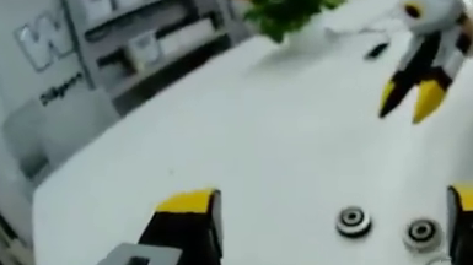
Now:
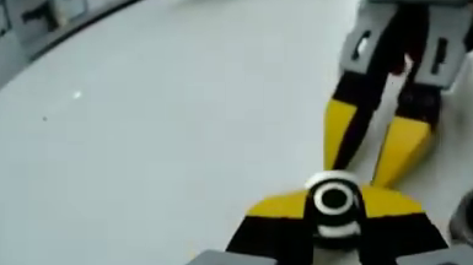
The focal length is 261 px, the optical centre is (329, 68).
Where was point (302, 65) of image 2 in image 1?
[351, 137]
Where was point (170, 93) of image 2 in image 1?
[269, 157]
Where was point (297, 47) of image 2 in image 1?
[350, 121]
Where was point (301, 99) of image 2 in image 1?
[348, 163]
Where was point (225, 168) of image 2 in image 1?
[307, 202]
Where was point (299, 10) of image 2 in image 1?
[353, 81]
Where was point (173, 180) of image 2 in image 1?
[279, 208]
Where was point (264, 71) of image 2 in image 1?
[328, 142]
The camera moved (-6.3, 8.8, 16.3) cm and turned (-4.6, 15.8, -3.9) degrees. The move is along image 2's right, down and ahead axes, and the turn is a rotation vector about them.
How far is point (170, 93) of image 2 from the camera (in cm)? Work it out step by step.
Same point in image 1: (269, 157)
Lens distortion: too large to triangulate
Depth by eye: about 24.7 cm
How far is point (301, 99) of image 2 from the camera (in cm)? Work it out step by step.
Same point in image 1: (348, 163)
Lens distortion: too large to triangulate
Depth by eye: about 22.9 cm
